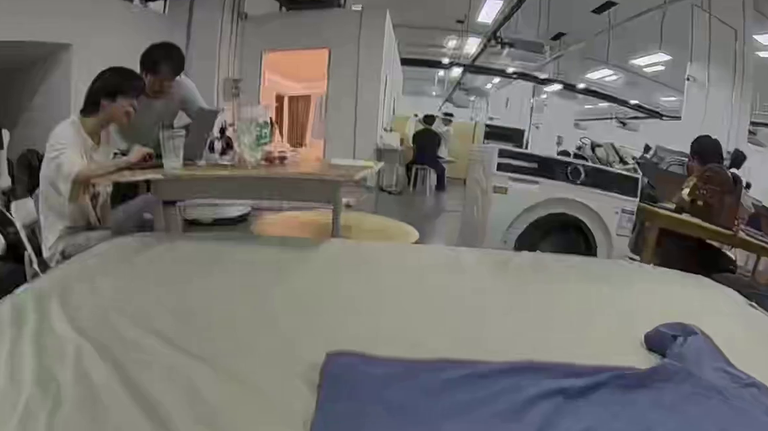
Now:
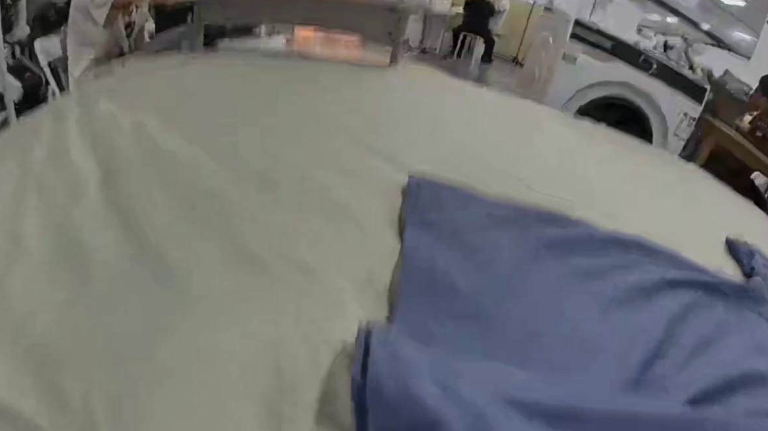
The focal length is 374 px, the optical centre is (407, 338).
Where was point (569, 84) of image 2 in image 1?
[505, 214]
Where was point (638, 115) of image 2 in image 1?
[579, 224]
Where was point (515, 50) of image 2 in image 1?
[464, 173]
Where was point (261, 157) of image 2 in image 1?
[179, 397]
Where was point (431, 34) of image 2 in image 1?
[387, 171]
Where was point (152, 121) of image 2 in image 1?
[95, 340]
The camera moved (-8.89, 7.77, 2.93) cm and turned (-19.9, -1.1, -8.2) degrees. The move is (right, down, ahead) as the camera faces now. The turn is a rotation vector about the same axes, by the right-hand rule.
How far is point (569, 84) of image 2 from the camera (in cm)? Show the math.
Match in image 1: (505, 214)
Lens distortion: too large to triangulate
Depth ≈ 99.2 cm
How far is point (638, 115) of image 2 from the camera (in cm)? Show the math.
Match in image 1: (579, 224)
Lens distortion: too large to triangulate
Depth ≈ 102.6 cm
